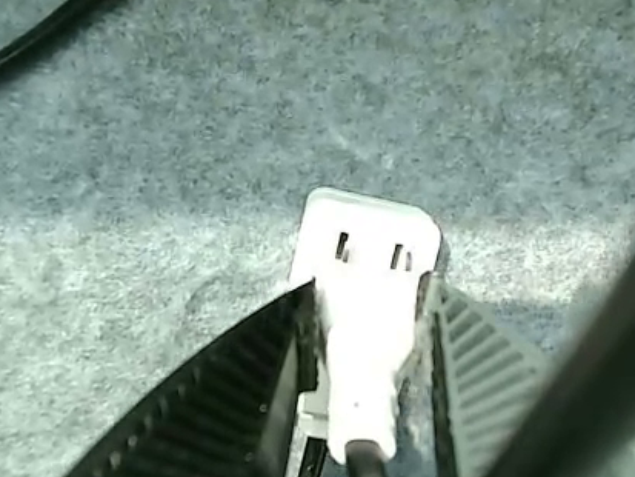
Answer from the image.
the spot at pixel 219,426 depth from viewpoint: 3.8 in
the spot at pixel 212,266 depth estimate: 6.5 in
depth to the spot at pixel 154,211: 6.3 in
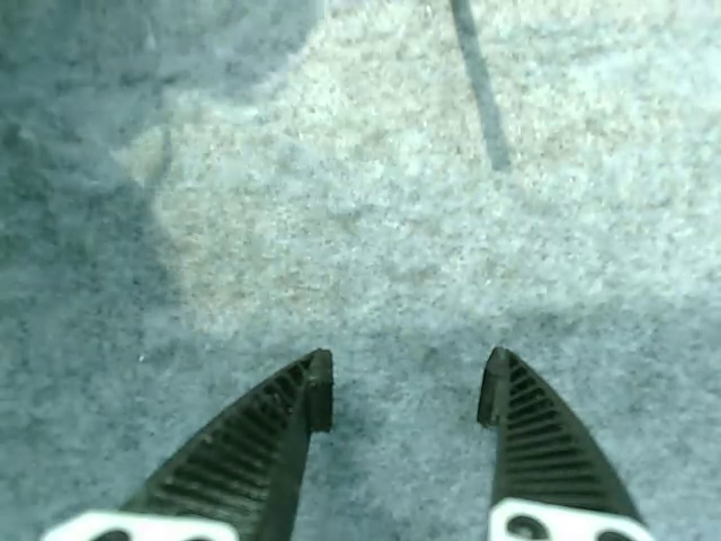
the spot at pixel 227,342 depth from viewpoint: 4.9 in
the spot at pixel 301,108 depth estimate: 5.1 in
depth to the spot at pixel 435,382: 4.9 in
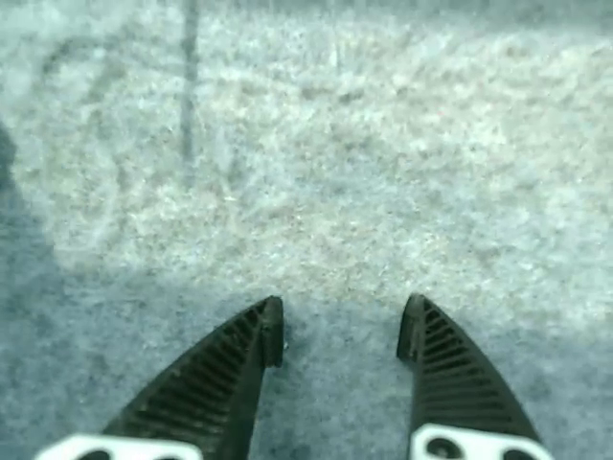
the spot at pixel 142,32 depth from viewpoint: 4.8 in
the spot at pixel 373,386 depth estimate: 4.8 in
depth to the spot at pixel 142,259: 4.9 in
